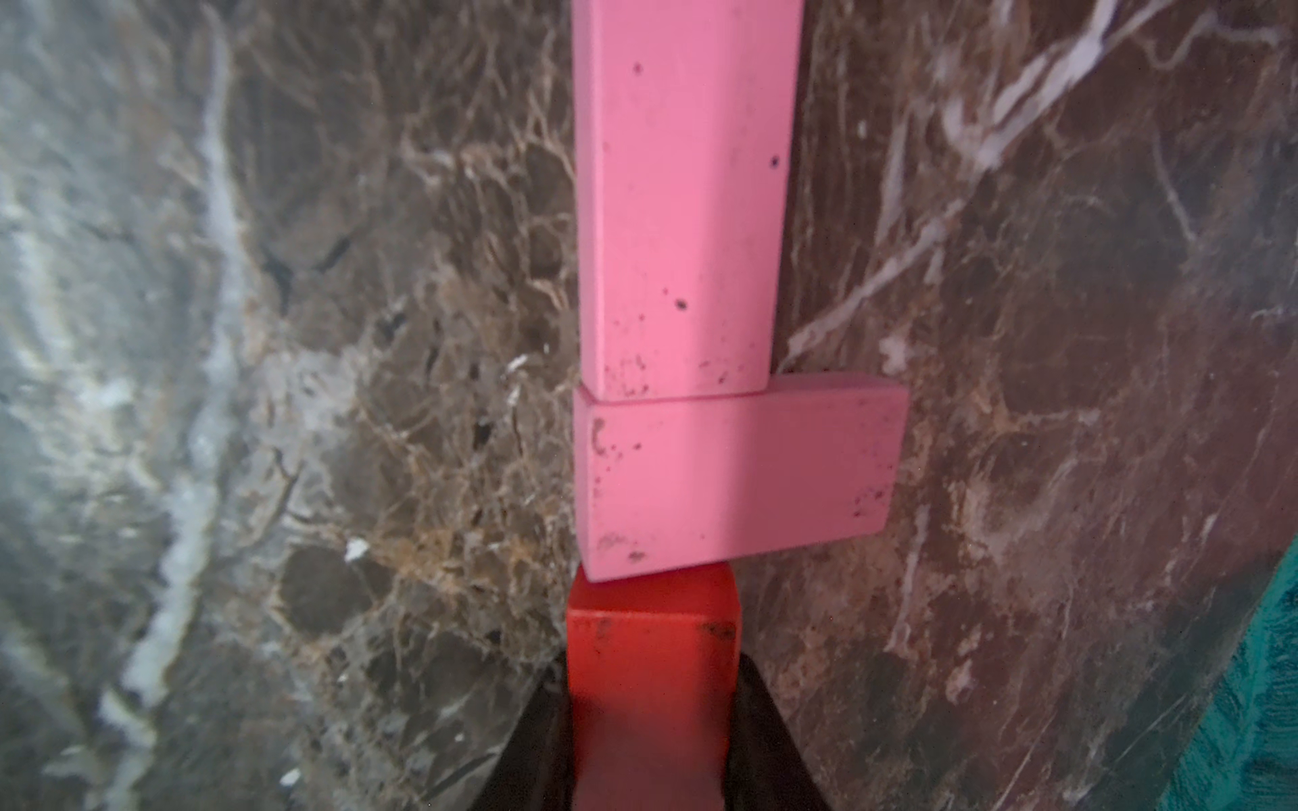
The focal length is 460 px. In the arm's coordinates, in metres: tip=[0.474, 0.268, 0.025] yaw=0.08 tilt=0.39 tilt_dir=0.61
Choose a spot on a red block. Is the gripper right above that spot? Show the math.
Red block: pixel (654, 630)
Going straight down, the gripper lands at: (646, 676)
Gap right in the image ≈ -0.004 m
Gap up in the image ≈ 0.023 m
Image right, in the arm's axes = (cos(yaw), sin(yaw)) = (cos(0.08), sin(0.08)) = (0.997, 0.080)
Image up, in the arm's axes = (-sin(yaw), cos(yaw)) = (-0.080, 0.997)
Move = gap right × image right + gap up × image up = -0.004 × (0.997, 0.080) + 0.023 × (-0.080, 0.997) = (-0.006, 0.023) m
New position = tip + move = (0.474, 0.268) + (-0.006, 0.023) = (0.468, 0.291) m
Length of the move = √((-0.006)² + 0.023²) = 0.024 m
Lined up (within 0.02 m)? 0.024 ≥ 0.02, so no
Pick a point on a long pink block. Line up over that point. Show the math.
Long pink block: pixel (689, 196)
Going straight down, the gripper lands at: (646, 676)
Gap right in the image ≈ 0.003 m
Gap up in the image ≈ 0.085 m
Image right, in the arm's axes = (cos(yaw), sin(yaw)) = (cos(0.08), sin(0.08)) = (0.997, 0.080)
Image up, in the arm's axes = (-sin(yaw), cos(yaw)) = (-0.080, 0.997)
Move = gap right × image right + gap up × image up = 0.003 × (0.997, 0.080) + 0.085 × (-0.080, 0.997) = (-0.004, 0.085) m
New position = tip + move = (0.474, 0.268) + (-0.004, 0.085) = (0.470, 0.353) m
Length of the move = √((-0.004)² + 0.085²) = 0.085 m
Lined up before moving (within 0.02 m)? 0.085 ≥ 0.02, so no
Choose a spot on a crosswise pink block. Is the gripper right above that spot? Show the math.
Crosswise pink block: pixel (738, 478)
Going straight down, the gripper lands at: (646, 676)
Gap right in the image ≈ 0.013 m
Gap up in the image ≈ 0.043 m
Image right, in the arm's axes = (cos(yaw), sin(yaw)) = (cos(0.08), sin(0.08)) = (0.997, 0.080)
Image up, in the arm's axes = (-sin(yaw), cos(yaw)) = (-0.080, 0.997)
Move = gap right × image right + gap up × image up = 0.013 × (0.997, 0.080) + 0.043 × (-0.080, 0.997) = (0.010, 0.044) m
New position = tip + move = (0.474, 0.268) + (0.010, 0.044) = (0.484, 0.312) m
Length of the move = √(0.010² + 0.044²) = 0.045 m
Lined up (within 0.02 m)? 0.045 ≥ 0.02, so no
